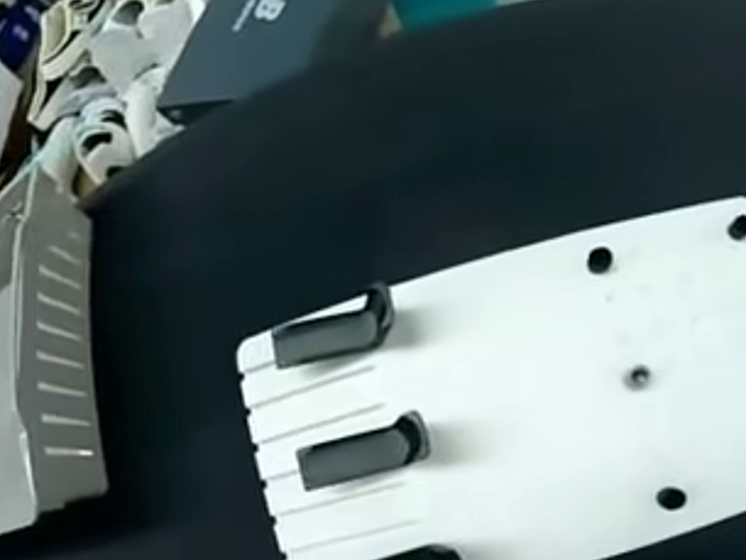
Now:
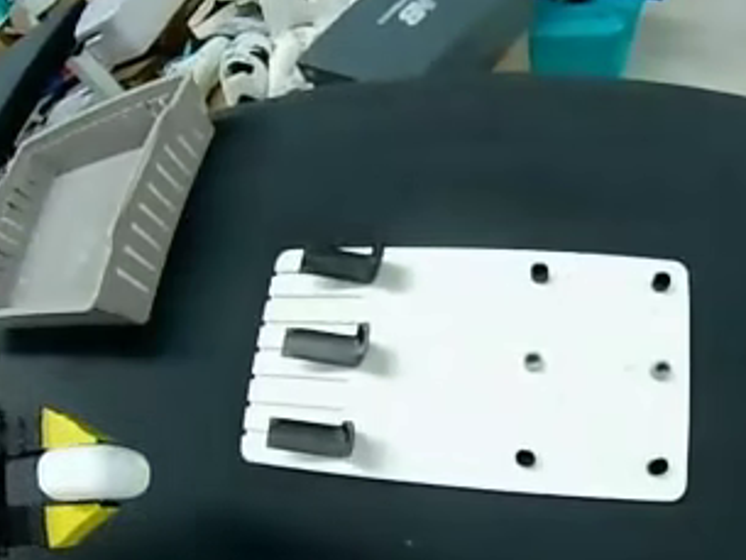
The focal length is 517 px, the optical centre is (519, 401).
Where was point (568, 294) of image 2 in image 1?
[644, 276]
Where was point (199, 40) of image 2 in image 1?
[44, 131]
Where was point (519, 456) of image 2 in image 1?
[662, 497]
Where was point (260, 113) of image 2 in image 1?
[136, 180]
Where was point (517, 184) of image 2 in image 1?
[514, 154]
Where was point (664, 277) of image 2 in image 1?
[742, 220]
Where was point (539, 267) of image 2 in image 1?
[597, 253]
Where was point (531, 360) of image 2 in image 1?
[636, 376]
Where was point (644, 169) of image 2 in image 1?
[656, 95]
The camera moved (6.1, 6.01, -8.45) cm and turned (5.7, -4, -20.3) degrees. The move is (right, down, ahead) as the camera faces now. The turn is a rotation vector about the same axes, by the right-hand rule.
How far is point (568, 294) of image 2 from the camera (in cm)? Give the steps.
Match in image 1: (644, 276)
Lens distortion: small
With the camera's turn undone = (644, 276) rotated by (-5.7, 4, 20.3) degrees = (707, 384)
Disparity in x = 707 − 568 = 139 px
Pixels from centre = 707 − 519 = 188 px
Depth = (focal length × move right − pixels from centre × move ahead) / disparity = (517 × 6.1 − 188 × (-8.45)) / 139 = (3153.7 − (-1588.6)) / 139 = 4742.3 / 139 = 34.1 cm
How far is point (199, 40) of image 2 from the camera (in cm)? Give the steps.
Match in image 1: (44, 131)
Lens distortion: too large to triangulate
Depth ≈ 73.1 cm
